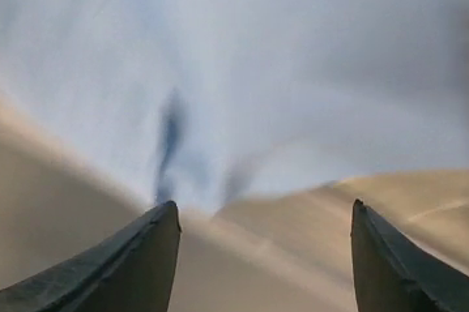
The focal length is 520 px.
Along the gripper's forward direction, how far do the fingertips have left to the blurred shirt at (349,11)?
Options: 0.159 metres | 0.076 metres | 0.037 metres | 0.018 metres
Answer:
0.076 metres
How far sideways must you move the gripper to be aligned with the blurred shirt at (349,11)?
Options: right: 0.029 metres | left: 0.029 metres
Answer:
right: 0.029 metres
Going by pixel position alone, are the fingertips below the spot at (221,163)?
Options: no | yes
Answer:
yes
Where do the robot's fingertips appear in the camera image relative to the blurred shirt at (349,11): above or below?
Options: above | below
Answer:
below
